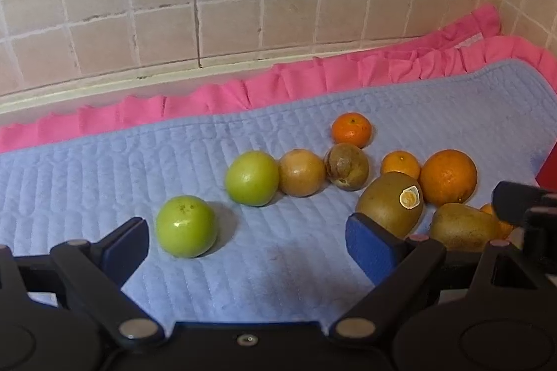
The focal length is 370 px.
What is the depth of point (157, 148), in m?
0.364
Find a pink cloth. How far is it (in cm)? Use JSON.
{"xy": [432, 56], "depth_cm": 47.0}
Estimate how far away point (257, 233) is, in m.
0.300
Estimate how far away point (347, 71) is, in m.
0.453
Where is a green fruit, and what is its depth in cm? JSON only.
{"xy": [185, 219], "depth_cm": 26.4}
